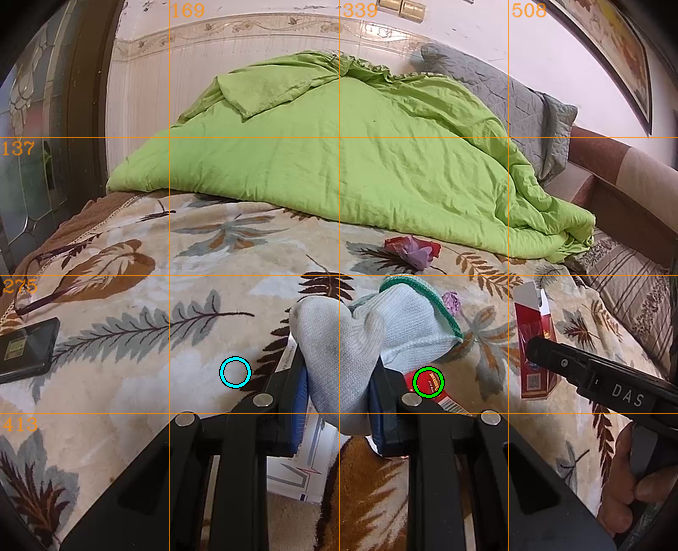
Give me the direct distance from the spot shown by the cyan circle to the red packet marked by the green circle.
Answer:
6.1 inches
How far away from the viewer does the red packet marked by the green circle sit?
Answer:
7.8 inches
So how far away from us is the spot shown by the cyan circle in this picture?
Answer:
7.0 inches
